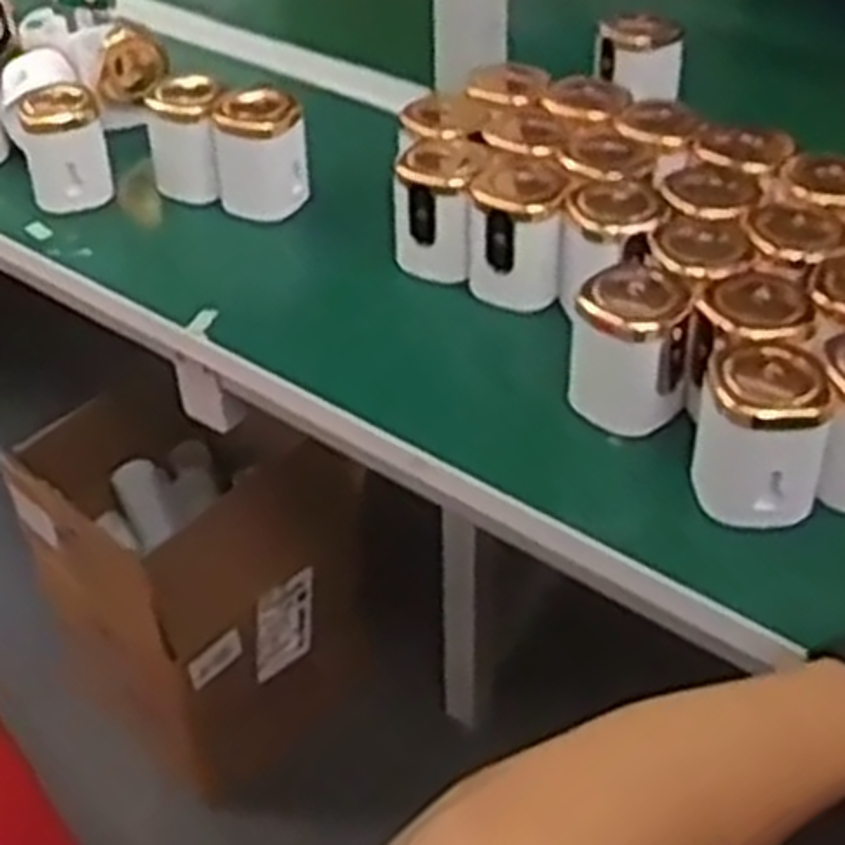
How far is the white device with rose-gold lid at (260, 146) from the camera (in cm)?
86.0
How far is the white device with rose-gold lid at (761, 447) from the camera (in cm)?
61.5
